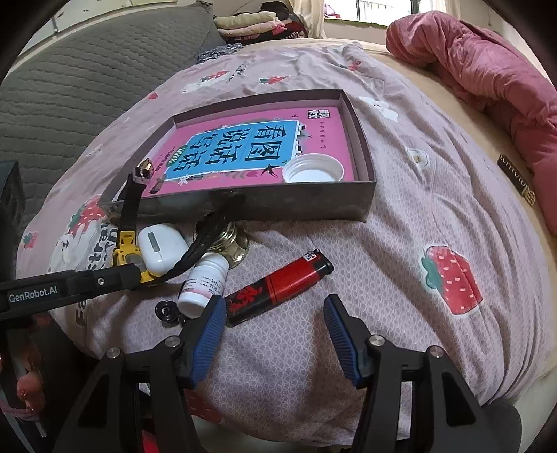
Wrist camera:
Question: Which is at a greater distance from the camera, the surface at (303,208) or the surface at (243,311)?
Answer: the surface at (303,208)

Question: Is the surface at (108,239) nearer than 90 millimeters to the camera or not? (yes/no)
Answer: no

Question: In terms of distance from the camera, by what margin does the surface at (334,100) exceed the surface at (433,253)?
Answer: 128 millimeters

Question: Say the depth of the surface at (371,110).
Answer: 244 millimeters

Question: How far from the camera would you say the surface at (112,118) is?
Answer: 546 millimeters

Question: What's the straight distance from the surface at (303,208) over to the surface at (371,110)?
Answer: 220 millimeters

